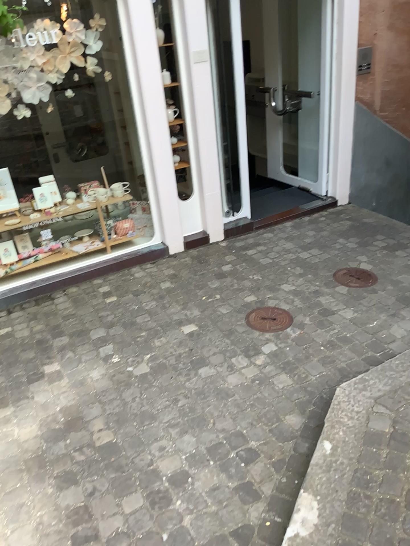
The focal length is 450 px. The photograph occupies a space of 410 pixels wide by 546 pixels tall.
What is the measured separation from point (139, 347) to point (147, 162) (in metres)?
1.51

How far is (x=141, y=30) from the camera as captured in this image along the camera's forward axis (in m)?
3.06

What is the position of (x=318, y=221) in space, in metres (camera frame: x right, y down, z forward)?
(1.09, -0.43, 4.35)

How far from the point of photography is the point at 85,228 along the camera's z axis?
427 cm

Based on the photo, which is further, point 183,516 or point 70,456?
point 70,456

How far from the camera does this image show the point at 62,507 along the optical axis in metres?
1.76

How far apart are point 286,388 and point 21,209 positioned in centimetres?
256

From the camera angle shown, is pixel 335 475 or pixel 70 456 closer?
pixel 335 475

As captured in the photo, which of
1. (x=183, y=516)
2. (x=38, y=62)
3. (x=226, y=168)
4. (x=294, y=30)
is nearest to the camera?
(x=183, y=516)

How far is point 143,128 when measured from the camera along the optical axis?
3.39 m

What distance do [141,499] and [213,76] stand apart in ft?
10.1

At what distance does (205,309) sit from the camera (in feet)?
10.2

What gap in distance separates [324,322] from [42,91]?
243 cm

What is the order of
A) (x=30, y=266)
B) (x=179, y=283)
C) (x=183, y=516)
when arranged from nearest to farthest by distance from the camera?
(x=183, y=516)
(x=179, y=283)
(x=30, y=266)

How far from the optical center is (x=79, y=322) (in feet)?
10.2

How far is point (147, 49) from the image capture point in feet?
10.3

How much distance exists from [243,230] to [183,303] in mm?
1293

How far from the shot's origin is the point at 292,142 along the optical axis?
4789 millimetres

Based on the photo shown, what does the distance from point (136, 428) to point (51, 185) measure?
2.36 m

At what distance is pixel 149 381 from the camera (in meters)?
2.44

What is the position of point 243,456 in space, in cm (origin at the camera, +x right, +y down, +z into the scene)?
(17, 82, 195)

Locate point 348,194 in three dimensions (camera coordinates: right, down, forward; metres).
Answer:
(1.49, -0.76, 4.70)

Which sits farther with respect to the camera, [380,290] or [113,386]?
[380,290]
